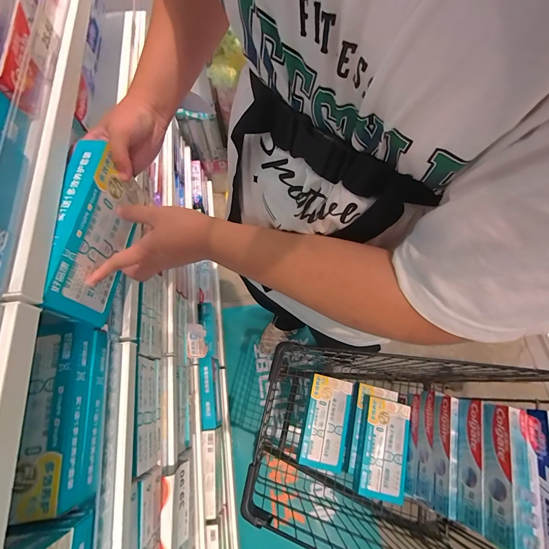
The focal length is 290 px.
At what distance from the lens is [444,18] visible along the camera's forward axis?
0.134 meters

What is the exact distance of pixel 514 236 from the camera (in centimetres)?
16.4

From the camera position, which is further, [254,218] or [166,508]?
[166,508]

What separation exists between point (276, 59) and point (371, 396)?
78.7cm

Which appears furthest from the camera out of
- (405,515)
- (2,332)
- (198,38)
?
(405,515)

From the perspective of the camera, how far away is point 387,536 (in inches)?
25.39

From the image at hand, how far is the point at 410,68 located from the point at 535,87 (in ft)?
0.188

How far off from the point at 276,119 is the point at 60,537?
0.471m

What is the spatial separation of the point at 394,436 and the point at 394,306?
0.681 m

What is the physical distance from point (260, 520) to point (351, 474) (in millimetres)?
346

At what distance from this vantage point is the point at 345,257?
0.266 meters

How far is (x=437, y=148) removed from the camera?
178 millimetres

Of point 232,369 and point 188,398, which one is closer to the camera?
point 188,398

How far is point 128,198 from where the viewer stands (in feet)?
1.423

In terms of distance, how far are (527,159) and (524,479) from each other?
2.053 feet

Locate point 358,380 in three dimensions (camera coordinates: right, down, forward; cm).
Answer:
(24.9, 31.4, 86.8)

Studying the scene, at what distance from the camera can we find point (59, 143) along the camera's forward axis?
0.355 metres

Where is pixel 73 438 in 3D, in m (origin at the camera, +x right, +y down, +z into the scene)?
(-0.254, 0.206, 0.371)

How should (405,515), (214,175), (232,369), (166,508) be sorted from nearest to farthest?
(166,508) → (405,515) → (232,369) → (214,175)

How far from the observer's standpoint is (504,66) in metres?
0.130

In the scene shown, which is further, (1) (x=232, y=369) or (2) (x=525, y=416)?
(1) (x=232, y=369)

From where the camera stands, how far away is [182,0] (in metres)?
0.373

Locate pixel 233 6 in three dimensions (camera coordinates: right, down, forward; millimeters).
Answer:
(-32, -209, 230)
